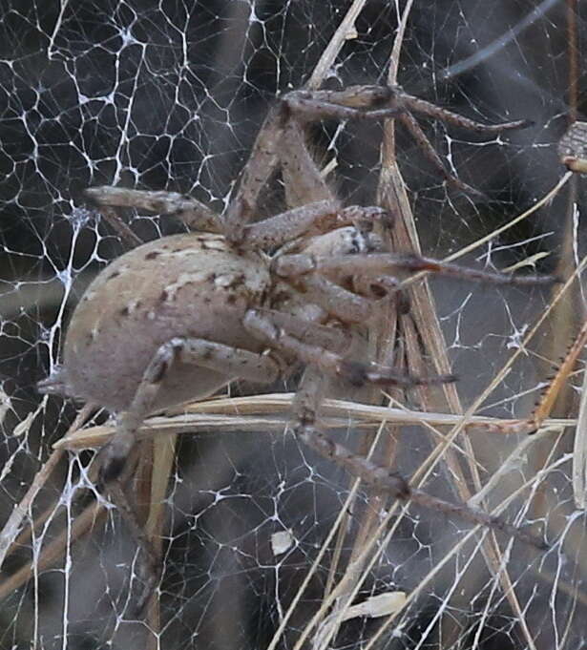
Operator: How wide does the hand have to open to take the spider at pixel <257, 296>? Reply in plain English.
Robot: 22 millimeters or so.
